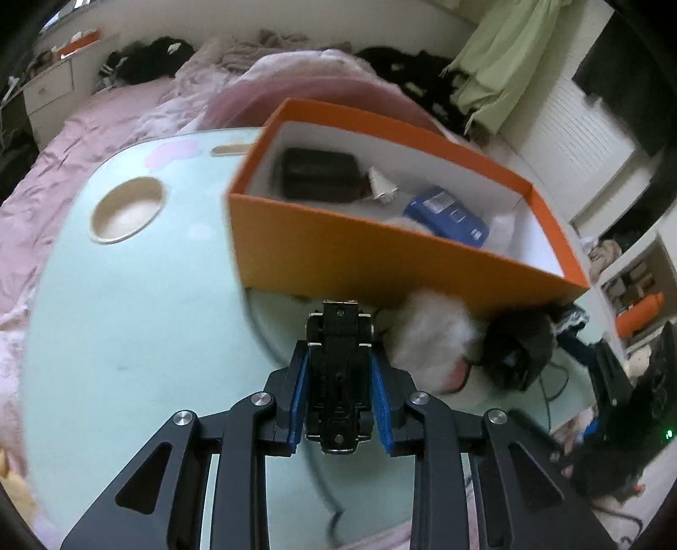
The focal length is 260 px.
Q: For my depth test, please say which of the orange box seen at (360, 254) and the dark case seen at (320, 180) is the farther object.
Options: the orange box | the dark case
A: the dark case
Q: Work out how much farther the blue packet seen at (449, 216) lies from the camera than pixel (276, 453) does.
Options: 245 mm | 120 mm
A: 120 mm
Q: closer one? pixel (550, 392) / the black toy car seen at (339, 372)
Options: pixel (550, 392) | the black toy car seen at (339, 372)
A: the black toy car seen at (339, 372)
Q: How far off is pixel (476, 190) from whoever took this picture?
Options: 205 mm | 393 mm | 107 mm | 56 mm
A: 205 mm
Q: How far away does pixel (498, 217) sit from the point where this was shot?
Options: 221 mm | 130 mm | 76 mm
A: 221 mm
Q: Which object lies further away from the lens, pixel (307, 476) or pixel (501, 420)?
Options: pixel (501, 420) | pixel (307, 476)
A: pixel (307, 476)
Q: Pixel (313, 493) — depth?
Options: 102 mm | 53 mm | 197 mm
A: 102 mm
